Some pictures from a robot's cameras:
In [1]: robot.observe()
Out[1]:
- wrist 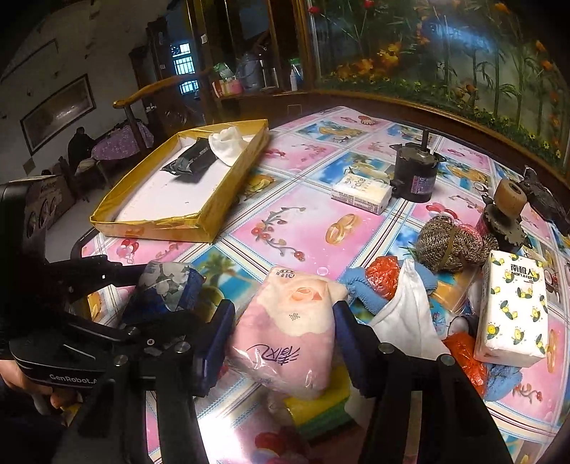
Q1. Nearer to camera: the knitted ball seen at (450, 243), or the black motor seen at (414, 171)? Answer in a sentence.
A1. Looking at the knitted ball seen at (450, 243) and the black motor seen at (414, 171), what sits nearer the lens is the knitted ball.

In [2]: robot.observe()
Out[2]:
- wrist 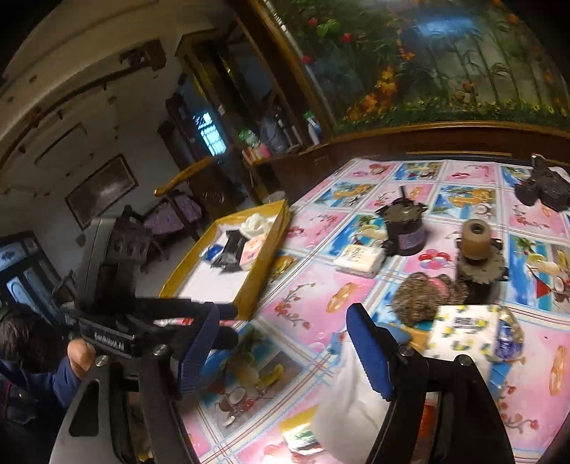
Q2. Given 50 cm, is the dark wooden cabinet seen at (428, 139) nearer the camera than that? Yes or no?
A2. no

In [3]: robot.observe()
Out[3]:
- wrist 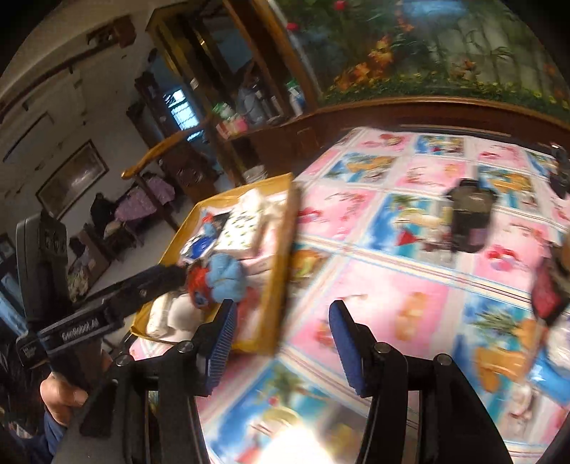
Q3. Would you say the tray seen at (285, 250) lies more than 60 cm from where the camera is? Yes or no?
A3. no

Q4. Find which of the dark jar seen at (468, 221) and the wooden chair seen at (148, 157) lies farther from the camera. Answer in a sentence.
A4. Of the dark jar seen at (468, 221) and the wooden chair seen at (148, 157), the camera is farther from the wooden chair.

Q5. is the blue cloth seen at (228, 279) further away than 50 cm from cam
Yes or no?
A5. no

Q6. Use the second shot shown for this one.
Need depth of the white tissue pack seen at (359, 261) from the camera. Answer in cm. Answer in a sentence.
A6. Measured from the camera, the white tissue pack seen at (359, 261) is 28.8 cm away.

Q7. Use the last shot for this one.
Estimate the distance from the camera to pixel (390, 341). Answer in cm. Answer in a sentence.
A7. From the lens, pixel (390, 341) is about 16.5 cm away.

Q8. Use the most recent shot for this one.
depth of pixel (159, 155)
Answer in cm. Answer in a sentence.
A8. The camera's distance to pixel (159, 155) comes out to 75.7 cm.

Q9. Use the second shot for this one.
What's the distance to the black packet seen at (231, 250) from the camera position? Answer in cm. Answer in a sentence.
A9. The scene depth at the black packet seen at (231, 250) is 45.0 cm.

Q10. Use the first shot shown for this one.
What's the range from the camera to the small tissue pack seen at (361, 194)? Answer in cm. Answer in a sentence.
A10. The estimated depth of the small tissue pack seen at (361, 194) from the camera is 23.9 cm.

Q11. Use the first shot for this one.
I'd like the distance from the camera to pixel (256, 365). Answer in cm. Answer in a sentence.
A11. Looking through the camera, pixel (256, 365) is about 8.8 cm away.

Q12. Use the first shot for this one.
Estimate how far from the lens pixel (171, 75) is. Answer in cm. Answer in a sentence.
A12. The distance from the camera to pixel (171, 75) is 254.9 cm.

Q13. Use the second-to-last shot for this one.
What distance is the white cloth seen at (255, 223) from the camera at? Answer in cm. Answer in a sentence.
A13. Judging by eye, the white cloth seen at (255, 223) is 48.1 cm from the camera.

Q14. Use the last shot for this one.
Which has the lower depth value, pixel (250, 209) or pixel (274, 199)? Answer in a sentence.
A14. Between pixel (250, 209) and pixel (274, 199), the one that comes first in depth is pixel (250, 209).

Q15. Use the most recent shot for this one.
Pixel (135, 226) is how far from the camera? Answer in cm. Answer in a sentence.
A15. Along the camera's viewing axis, pixel (135, 226) is 311.4 cm out.

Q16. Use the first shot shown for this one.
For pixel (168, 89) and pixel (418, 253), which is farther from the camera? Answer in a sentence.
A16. From the camera's viewpoint, the farther of pixel (168, 89) and pixel (418, 253) is pixel (168, 89).

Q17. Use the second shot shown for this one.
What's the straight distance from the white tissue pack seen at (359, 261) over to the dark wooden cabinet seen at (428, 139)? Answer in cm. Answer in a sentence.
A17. The 3D distance between the white tissue pack seen at (359, 261) and the dark wooden cabinet seen at (428, 139) comes to 113.2 cm.

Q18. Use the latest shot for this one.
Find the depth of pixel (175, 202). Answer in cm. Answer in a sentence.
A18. From the lens, pixel (175, 202) is about 354.5 cm away.

